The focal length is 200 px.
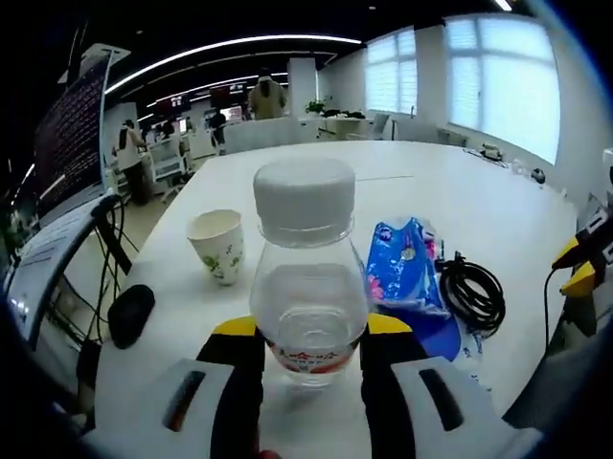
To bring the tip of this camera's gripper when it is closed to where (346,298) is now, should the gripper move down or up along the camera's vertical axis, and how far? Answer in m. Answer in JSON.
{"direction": "up", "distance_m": 0.023}

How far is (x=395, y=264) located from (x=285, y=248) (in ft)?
0.612

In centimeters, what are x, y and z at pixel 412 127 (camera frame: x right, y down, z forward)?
(87.3, -87.9, 146.1)

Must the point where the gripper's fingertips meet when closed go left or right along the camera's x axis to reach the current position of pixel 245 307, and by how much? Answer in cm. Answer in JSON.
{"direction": "left", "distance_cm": 7.4}

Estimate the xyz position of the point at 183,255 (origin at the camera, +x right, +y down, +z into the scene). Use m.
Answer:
(-0.216, 0.047, 0.287)

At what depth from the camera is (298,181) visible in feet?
0.178

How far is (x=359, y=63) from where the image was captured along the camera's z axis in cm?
348.4

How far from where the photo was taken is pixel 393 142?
41.35 inches

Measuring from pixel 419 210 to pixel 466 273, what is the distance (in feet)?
0.623

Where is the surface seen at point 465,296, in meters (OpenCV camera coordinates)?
(0.178, 0.081, 0.177)

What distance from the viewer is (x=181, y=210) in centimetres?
42.9

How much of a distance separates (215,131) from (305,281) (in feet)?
9.050

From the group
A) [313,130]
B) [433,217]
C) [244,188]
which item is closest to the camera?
[433,217]

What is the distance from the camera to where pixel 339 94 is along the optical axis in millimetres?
4649

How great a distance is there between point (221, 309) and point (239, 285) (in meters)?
0.041

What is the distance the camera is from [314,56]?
435.6 centimetres

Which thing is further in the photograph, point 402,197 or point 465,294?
point 402,197

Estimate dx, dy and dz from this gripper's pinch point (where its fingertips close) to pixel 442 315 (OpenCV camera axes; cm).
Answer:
(12.8, 3.4, 2.8)

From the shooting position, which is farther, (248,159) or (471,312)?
(248,159)

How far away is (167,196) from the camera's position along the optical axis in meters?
2.459

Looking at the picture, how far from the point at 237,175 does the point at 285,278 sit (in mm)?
625

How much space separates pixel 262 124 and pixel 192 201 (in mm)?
743

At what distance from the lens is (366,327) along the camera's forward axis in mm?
87

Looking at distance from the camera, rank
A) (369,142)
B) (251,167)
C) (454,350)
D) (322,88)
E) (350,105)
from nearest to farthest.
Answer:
(454,350)
(251,167)
(369,142)
(350,105)
(322,88)

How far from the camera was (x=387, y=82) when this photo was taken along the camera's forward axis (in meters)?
2.970

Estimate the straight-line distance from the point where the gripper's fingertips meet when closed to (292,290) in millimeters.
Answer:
60

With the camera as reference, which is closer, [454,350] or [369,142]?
[454,350]
